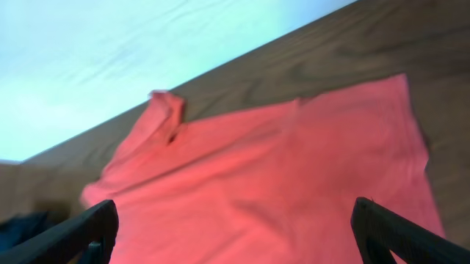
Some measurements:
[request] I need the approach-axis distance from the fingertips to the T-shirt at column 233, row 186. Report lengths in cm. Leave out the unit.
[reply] 25.5
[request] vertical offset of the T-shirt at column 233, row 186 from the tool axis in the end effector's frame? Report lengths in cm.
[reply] down 18.1
